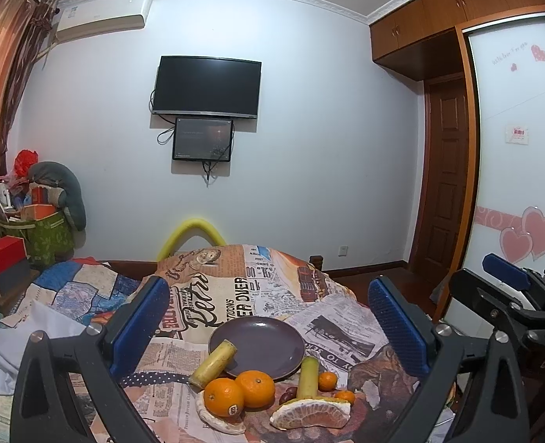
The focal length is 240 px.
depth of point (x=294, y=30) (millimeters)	1502
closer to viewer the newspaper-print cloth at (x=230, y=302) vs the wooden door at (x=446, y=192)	newspaper-print cloth
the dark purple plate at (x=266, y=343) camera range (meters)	0.469
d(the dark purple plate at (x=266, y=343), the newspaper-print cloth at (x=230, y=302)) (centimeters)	21.0
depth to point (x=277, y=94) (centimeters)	160.9
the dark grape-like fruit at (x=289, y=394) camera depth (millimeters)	317
